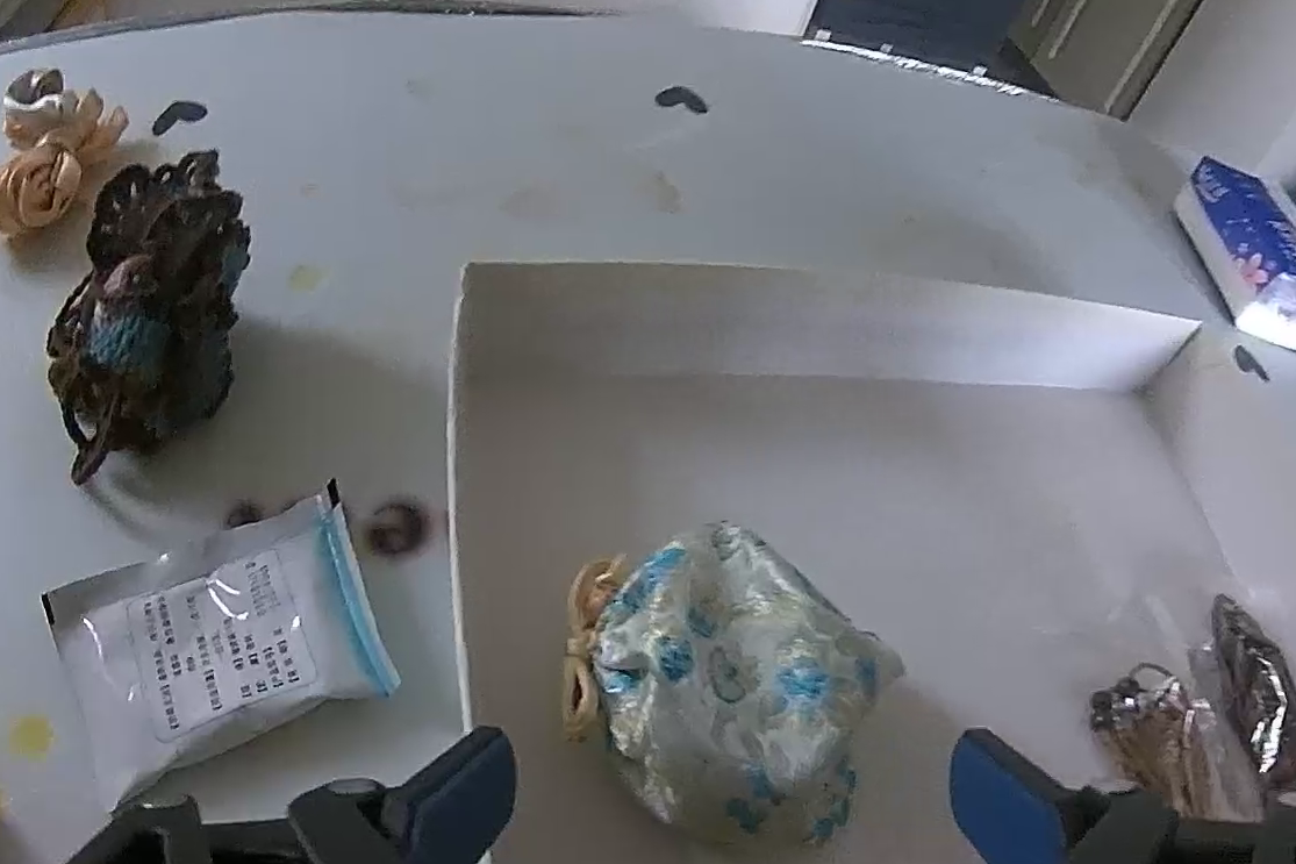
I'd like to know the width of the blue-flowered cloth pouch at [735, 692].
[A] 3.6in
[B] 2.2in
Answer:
[A]
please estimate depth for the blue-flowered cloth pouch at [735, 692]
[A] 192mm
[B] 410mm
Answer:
[A]
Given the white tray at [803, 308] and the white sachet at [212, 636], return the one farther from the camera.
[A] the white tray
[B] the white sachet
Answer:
[A]
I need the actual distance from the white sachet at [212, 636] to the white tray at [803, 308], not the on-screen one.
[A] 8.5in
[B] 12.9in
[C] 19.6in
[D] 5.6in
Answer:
[A]
